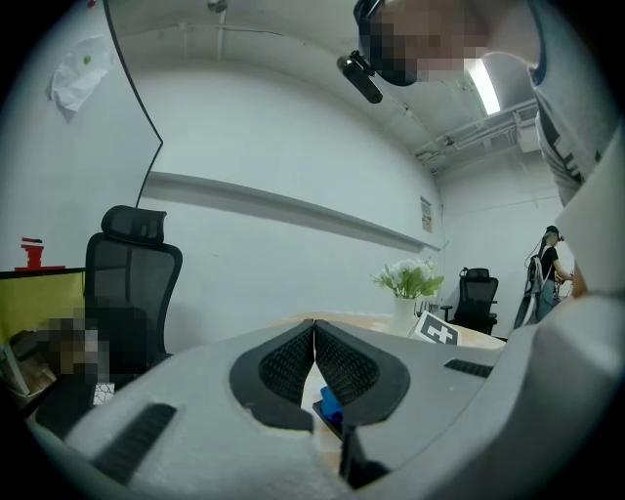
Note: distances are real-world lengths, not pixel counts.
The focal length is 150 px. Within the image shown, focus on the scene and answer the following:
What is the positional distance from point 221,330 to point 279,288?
57.4cm

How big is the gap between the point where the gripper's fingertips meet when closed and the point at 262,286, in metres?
1.09

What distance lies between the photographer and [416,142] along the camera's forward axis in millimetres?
1843

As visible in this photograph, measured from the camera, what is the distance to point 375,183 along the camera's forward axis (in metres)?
1.49

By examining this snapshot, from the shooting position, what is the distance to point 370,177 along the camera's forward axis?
146.6cm

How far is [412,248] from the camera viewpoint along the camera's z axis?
6.420 ft

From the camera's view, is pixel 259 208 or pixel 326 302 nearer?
pixel 259 208

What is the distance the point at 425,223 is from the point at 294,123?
227.3 centimetres

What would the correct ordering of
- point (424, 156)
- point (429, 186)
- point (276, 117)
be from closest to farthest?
point (276, 117)
point (424, 156)
point (429, 186)

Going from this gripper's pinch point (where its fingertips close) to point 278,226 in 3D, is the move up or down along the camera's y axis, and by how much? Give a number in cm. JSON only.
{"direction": "up", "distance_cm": 23.2}

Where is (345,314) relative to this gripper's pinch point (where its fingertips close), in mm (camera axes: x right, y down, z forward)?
(172, 311, 638)

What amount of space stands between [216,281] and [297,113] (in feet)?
5.47

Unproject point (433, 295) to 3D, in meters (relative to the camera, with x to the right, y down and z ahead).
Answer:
(0.313, 0.123, 0.308)

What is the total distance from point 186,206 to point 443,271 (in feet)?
11.74

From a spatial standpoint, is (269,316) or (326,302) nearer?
(269,316)

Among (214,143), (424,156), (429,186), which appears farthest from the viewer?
(429,186)

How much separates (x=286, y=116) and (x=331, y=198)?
0.91 metres

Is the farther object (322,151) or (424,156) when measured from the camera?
(424,156)

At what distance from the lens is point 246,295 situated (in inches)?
40.96

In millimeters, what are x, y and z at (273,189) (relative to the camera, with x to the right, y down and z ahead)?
(-279, -426, 1018)

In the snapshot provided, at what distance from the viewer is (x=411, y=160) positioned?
1991mm

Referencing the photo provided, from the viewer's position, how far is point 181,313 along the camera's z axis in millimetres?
821

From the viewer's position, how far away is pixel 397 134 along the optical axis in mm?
1810

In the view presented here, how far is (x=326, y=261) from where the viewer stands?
1334mm

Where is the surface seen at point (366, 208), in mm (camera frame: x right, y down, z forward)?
(545, -395, 1392)

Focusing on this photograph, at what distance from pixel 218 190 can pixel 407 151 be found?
110.40 inches

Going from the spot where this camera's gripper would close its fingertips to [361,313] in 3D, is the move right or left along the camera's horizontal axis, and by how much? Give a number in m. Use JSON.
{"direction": "right", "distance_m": 0.279}
